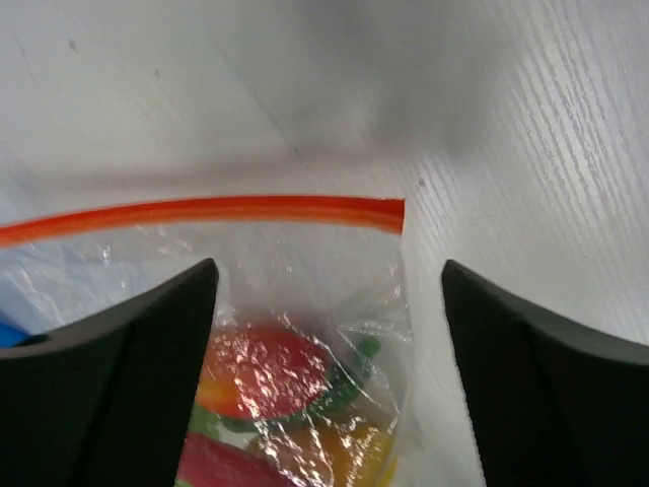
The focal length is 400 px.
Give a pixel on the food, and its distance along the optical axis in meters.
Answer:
(266, 372), 0.266 meters

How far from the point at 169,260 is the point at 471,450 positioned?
249mm

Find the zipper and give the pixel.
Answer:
[204, 212]

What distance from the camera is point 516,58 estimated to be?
0.150 metres

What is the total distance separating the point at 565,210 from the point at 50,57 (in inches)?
10.61

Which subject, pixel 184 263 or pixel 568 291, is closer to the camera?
pixel 568 291

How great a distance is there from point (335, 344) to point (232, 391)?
0.078m

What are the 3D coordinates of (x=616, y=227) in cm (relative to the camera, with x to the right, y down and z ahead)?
(13.1, -0.8, 17.9)

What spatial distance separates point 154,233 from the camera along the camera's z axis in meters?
0.250

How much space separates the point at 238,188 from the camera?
215 millimetres

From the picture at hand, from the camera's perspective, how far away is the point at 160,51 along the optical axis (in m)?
0.188

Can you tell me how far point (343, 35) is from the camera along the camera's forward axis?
0.537ft

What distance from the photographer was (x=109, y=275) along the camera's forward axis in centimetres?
28.4

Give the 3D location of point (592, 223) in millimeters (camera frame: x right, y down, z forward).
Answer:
(121, -10, 180)

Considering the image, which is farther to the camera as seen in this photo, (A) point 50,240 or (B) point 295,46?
(A) point 50,240

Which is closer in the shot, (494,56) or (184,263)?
(494,56)

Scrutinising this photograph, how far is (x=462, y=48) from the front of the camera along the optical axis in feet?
0.502

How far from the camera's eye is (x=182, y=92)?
0.641ft

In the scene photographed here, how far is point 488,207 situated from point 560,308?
0.072 metres
